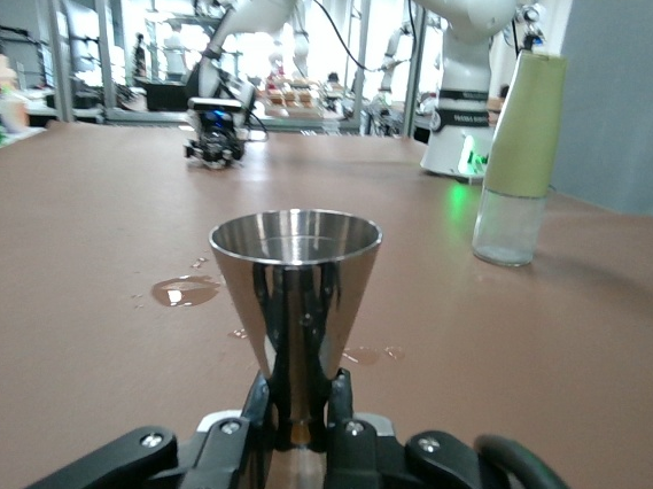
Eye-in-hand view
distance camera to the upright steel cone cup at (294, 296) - 4.2 inches
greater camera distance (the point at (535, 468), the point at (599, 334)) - the point at (599, 334)
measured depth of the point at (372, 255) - 4.5 inches
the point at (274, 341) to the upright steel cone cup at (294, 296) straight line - 0.7 inches
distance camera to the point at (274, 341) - 4.6 inches
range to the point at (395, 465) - 4.4 inches
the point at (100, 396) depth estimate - 10.8 inches
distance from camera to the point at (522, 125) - 18.8 inches
